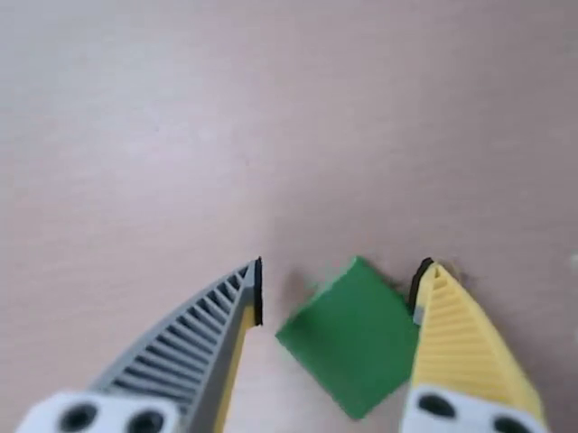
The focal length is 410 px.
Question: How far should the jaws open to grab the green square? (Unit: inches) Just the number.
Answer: 1.5

